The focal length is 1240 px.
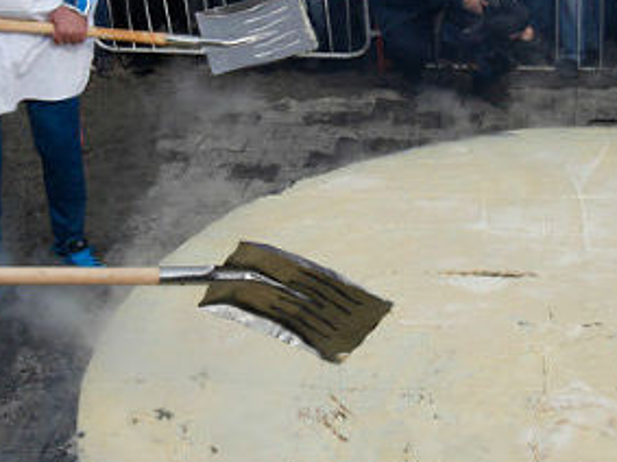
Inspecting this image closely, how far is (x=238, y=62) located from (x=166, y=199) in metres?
0.78

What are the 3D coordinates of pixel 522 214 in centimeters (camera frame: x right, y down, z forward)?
(80, -6, 460)

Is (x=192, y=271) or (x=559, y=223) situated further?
(x=559, y=223)

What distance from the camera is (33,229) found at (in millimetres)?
6225

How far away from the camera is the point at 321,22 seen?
25.7 ft

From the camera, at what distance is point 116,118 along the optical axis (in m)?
7.27

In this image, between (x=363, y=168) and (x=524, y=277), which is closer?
(x=524, y=277)

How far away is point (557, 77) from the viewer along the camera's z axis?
7312mm

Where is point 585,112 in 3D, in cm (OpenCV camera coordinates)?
(154, -66, 682)

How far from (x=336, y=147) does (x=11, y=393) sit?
243 centimetres

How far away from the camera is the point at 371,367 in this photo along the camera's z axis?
3899 mm

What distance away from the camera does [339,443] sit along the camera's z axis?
11.9ft

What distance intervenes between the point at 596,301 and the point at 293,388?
1.05 m

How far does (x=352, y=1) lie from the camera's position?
803 centimetres

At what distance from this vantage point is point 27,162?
6921mm

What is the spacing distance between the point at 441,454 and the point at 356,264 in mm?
1016

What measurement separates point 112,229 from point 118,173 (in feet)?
2.06

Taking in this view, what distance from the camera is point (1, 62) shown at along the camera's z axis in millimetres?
5163

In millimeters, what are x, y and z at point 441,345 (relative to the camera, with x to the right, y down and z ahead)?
(429, 367, 3954)

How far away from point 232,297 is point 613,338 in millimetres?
1212
